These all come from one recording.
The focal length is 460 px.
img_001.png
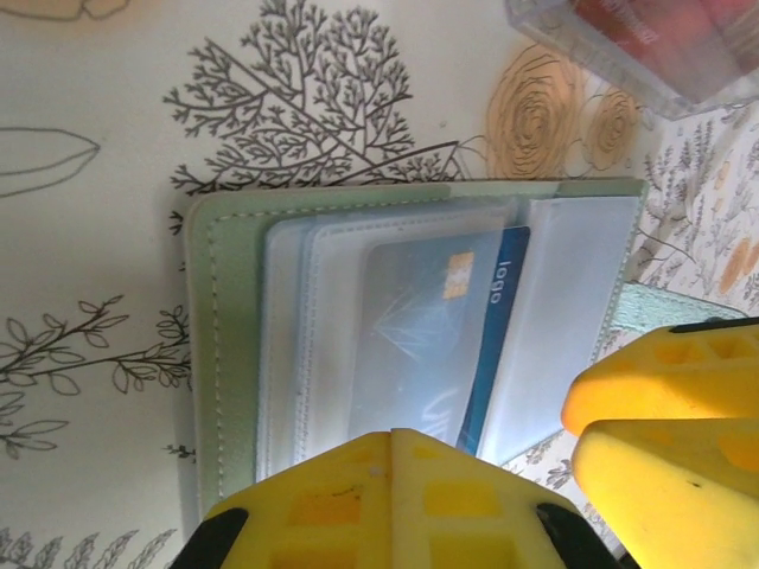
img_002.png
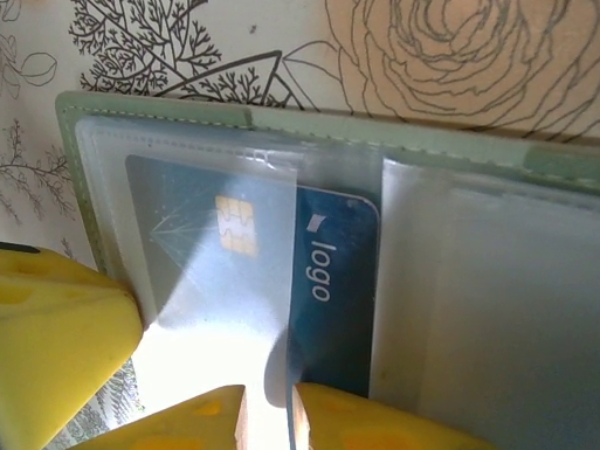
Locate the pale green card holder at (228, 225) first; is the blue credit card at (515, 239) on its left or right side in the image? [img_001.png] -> Right
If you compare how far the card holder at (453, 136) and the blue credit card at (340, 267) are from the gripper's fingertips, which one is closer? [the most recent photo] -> The blue credit card
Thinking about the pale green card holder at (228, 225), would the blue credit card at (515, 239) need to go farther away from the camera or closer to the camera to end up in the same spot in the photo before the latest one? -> Closer
